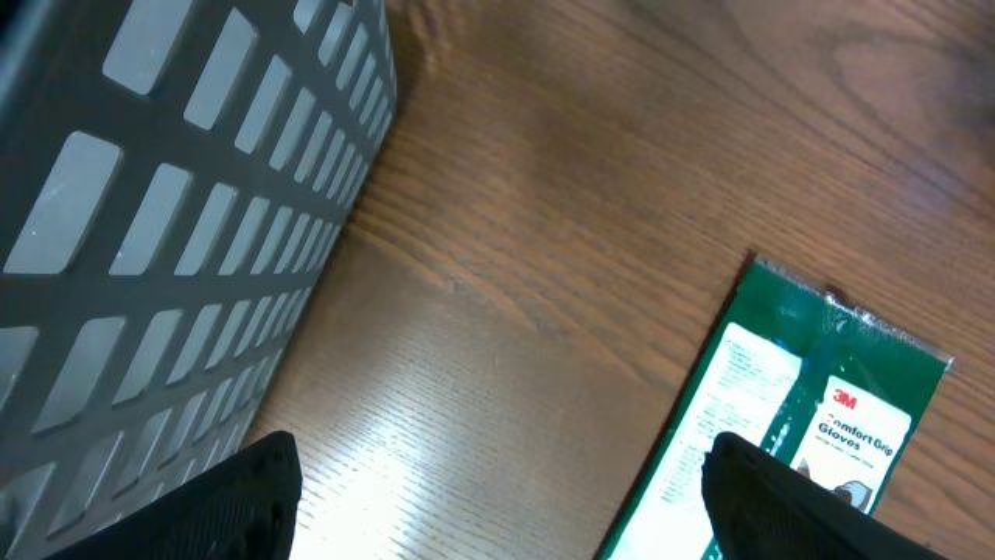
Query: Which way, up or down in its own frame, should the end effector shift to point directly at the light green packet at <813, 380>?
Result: down
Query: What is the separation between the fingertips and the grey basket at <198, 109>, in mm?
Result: 98
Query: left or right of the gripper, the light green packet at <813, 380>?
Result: right
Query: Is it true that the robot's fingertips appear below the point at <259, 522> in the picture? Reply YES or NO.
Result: NO.
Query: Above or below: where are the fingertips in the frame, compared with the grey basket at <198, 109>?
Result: Below.
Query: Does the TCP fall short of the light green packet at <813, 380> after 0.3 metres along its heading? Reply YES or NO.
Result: NO.
